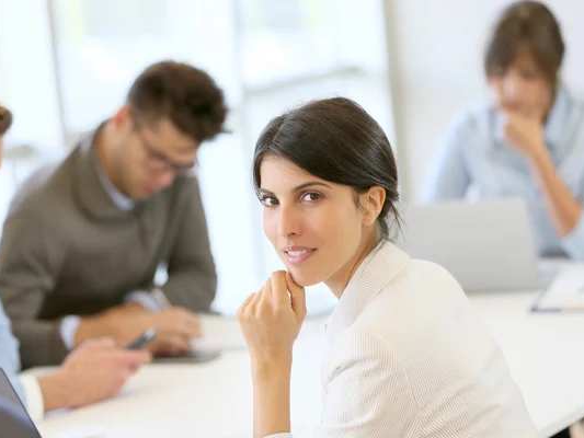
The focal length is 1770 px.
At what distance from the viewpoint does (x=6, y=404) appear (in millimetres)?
2521

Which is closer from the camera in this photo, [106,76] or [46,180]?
[46,180]

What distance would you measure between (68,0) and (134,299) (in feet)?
6.45

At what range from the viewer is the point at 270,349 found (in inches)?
104

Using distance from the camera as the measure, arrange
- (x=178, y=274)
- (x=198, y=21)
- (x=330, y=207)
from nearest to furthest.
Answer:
(x=330, y=207)
(x=178, y=274)
(x=198, y=21)

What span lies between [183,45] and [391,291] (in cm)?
507

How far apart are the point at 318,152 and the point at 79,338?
1.91 metres

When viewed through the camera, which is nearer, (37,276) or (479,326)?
(479,326)

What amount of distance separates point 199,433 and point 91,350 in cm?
68

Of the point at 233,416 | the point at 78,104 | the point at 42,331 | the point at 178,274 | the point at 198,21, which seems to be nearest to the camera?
the point at 233,416

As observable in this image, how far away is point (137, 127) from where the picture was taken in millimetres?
4412

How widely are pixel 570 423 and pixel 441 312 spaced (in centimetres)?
66

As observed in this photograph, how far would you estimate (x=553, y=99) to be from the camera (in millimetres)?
5411

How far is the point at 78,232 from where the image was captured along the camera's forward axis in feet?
14.8

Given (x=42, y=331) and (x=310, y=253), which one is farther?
(x=42, y=331)

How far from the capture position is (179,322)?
4.14m

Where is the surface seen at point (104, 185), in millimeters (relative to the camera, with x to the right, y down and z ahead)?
(-480, -86, 4534)

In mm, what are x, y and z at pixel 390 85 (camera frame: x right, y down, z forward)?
(522, -704, 9346)

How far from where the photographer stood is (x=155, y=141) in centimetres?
438

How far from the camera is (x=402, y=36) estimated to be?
931 cm

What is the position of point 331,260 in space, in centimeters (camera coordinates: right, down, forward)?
(6, 6, 255)

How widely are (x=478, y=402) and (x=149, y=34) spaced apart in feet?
15.8

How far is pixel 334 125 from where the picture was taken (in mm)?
2437
